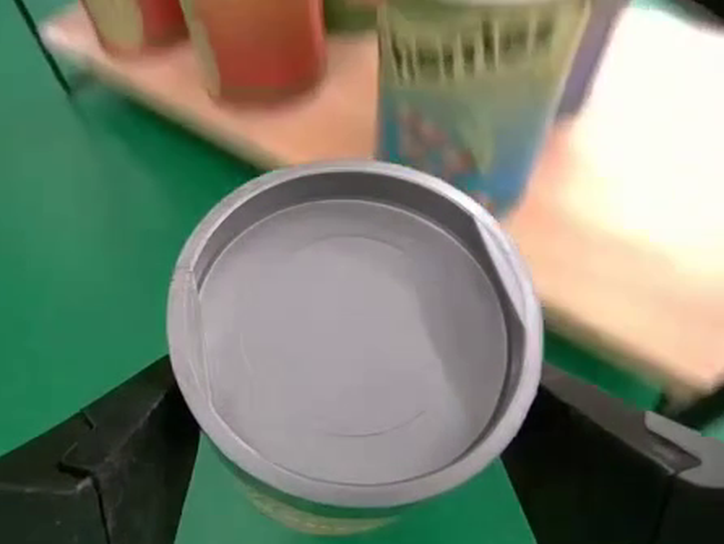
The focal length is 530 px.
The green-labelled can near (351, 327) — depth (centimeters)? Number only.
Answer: 9.4
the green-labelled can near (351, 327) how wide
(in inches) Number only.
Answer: 2.4
